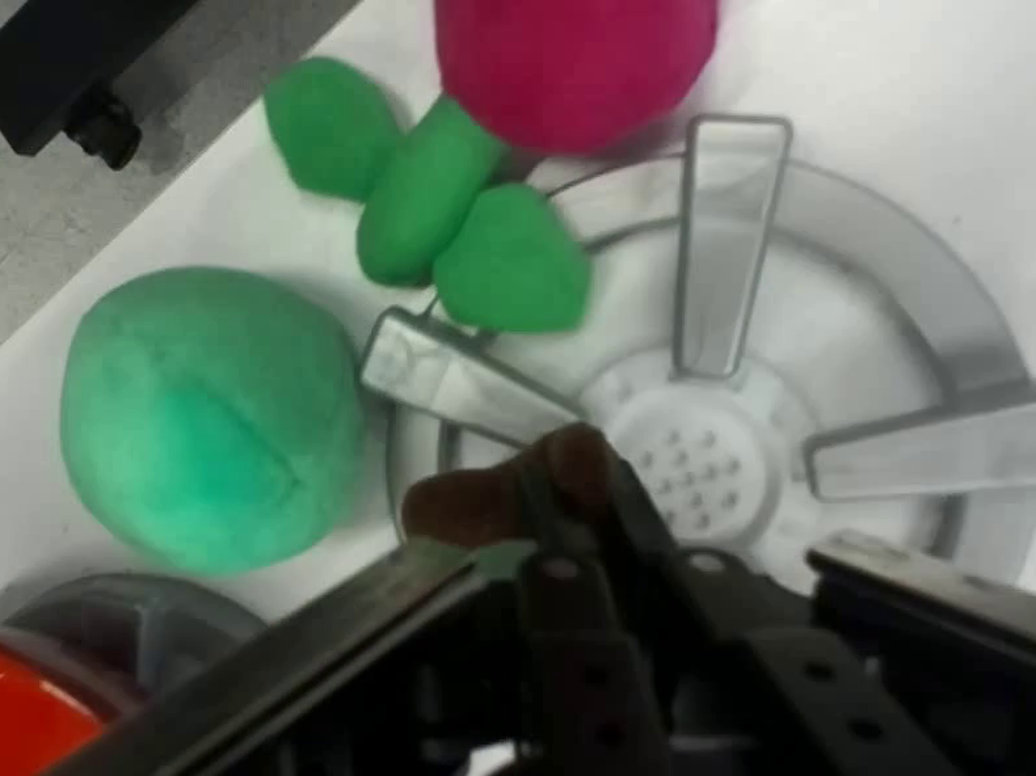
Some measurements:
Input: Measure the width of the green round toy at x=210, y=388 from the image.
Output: 0.062 m
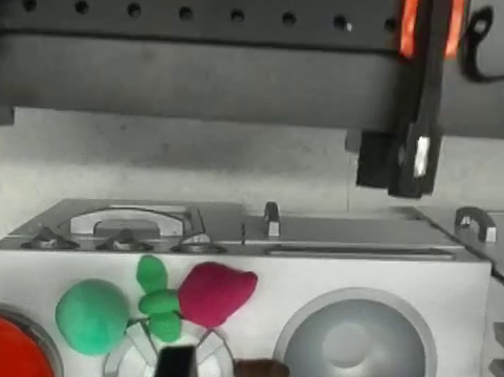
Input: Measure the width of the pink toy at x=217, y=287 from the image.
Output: 0.065 m
